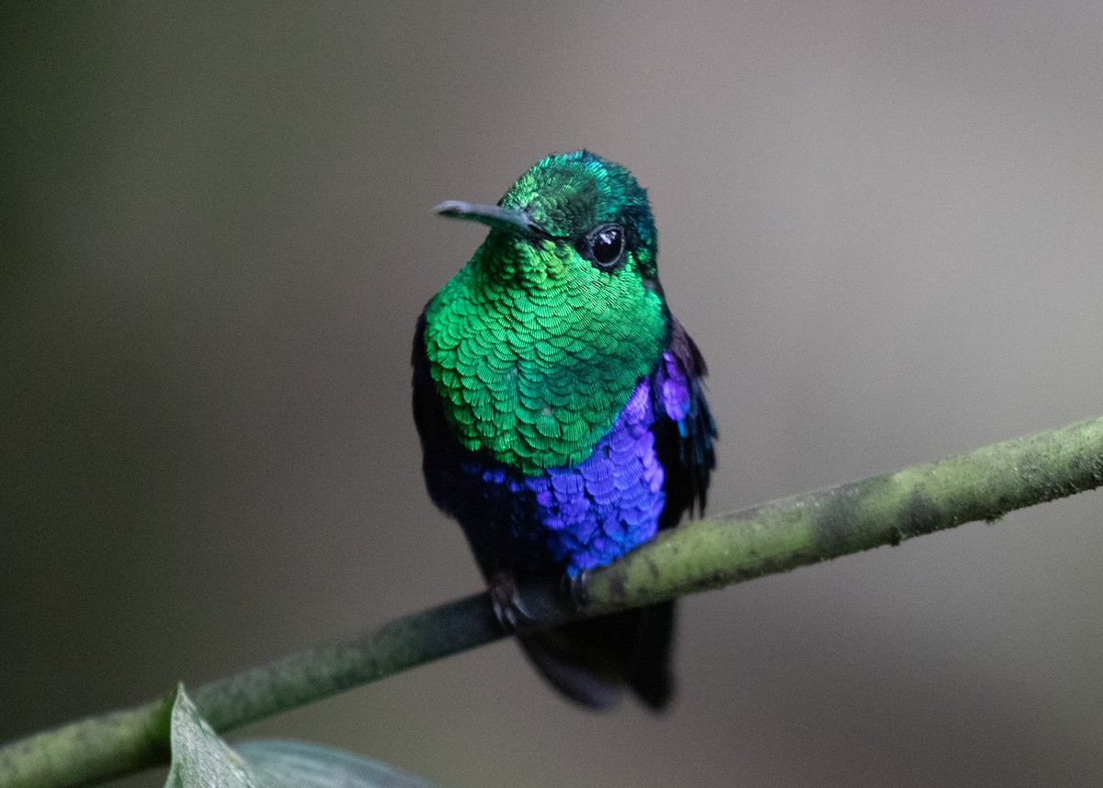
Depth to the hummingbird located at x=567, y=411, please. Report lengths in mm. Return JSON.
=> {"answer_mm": 211}
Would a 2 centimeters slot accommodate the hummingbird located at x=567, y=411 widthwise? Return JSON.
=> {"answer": false}
